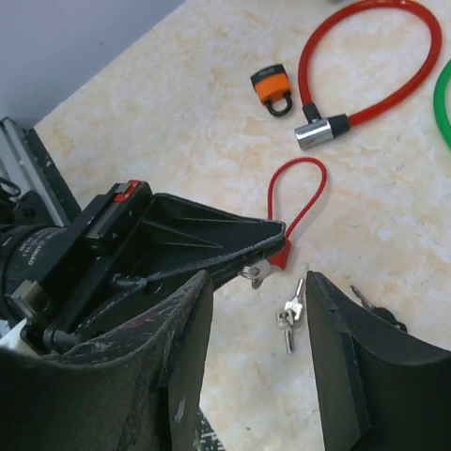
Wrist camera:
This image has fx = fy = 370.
How wide does the hand have to open to take the orange padlock? Roughly is fine. Reply in plain English.
roughly 4 cm

Estimate the distance that separates the silver key near (x=286, y=315) and the orange padlock near (x=269, y=82). Roughly is fine. Reply in plain English.
About 29 cm apart.

